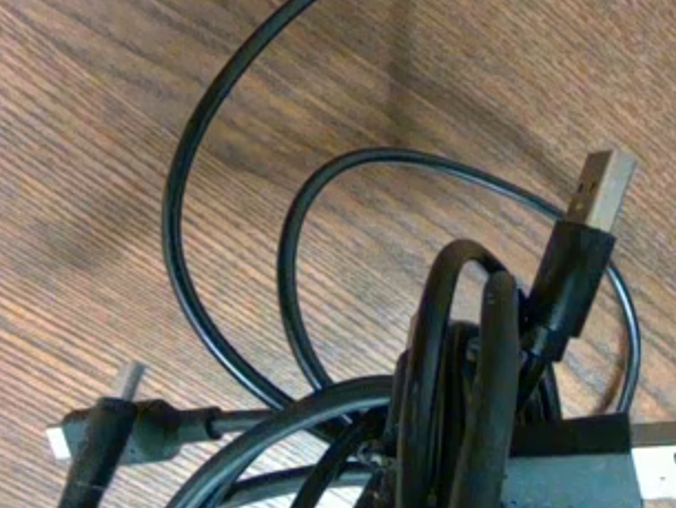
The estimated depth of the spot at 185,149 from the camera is 175 mm.
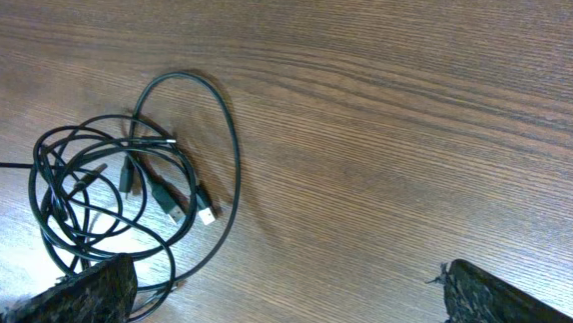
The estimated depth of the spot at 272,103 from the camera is 266 mm.
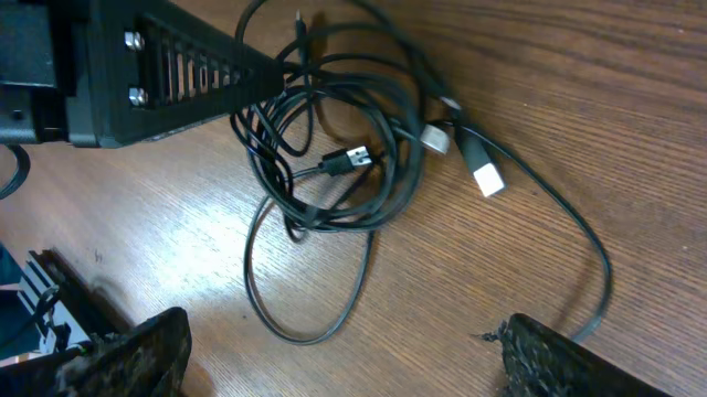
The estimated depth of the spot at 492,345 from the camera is 186 mm.
